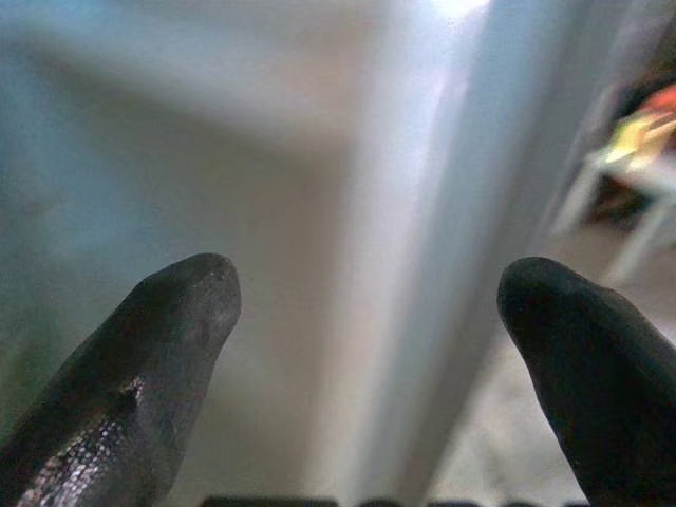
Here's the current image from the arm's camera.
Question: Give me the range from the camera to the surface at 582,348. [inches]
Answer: around 2.9 inches

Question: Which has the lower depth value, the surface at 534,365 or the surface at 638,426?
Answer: the surface at 638,426

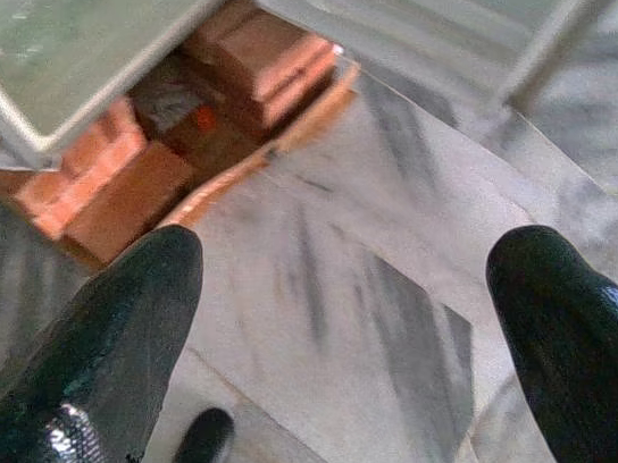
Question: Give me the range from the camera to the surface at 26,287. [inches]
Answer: around 28.0 inches

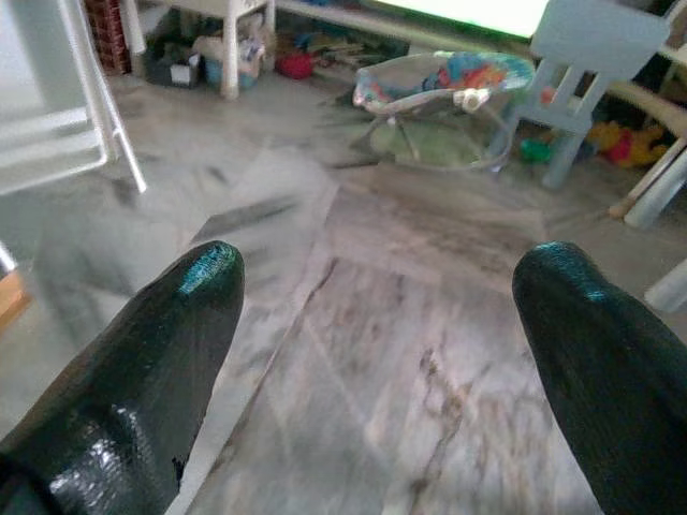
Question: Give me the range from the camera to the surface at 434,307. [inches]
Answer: around 45.1 inches

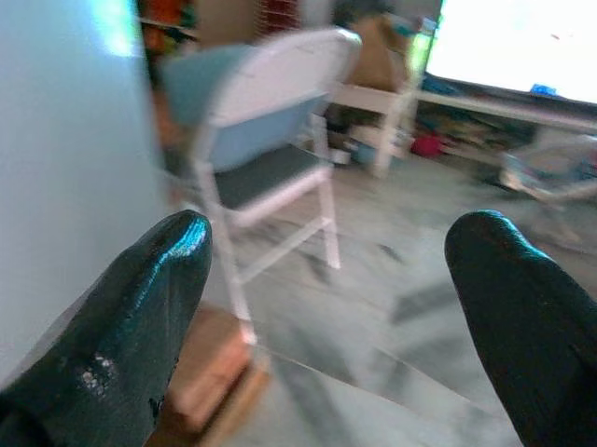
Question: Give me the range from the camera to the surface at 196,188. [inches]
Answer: around 32.5 inches

